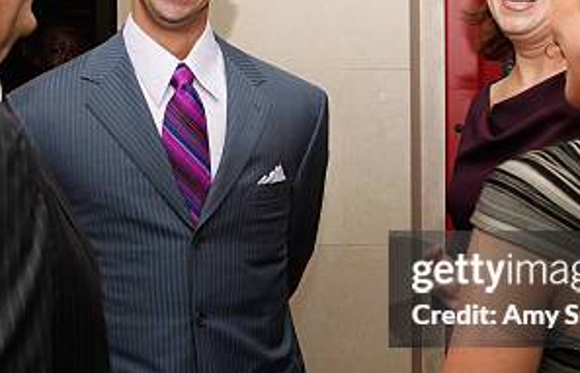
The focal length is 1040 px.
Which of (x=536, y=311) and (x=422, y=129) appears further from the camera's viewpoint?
(x=422, y=129)

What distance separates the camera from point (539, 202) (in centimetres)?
96

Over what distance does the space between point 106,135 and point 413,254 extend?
971mm

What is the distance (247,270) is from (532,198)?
2.63ft

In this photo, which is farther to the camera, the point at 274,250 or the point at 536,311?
the point at 274,250

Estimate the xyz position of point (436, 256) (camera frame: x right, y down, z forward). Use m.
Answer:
(0.34, 0.16, 2.46)

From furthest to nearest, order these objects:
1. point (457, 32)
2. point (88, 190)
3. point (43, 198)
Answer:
point (457, 32) > point (88, 190) > point (43, 198)

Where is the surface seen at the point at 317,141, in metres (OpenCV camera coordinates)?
(0.05, -0.08, 1.94)

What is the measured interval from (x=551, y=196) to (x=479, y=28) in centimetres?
130

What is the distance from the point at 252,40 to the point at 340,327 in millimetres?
705

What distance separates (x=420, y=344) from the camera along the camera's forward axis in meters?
2.44

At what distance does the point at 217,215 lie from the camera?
166 cm

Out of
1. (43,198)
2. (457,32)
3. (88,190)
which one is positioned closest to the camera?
(43,198)

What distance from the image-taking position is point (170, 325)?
1.63 m

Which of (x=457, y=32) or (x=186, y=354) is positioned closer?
(x=186, y=354)

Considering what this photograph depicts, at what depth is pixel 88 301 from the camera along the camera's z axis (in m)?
1.01

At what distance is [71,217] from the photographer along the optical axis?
1.02 meters

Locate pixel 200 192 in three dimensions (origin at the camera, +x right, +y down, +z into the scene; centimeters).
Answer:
(-15, 1, 170)

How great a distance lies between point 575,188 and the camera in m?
0.95

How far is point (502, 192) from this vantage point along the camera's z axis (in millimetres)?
979

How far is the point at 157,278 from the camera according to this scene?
5.32 ft

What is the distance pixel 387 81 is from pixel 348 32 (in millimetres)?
145

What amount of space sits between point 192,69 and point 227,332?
458 millimetres
